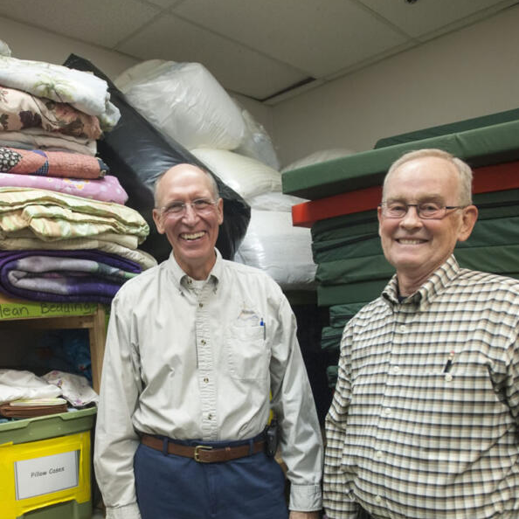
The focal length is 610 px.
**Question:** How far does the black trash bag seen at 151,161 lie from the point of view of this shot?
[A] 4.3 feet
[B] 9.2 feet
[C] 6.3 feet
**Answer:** [C] 6.3 feet

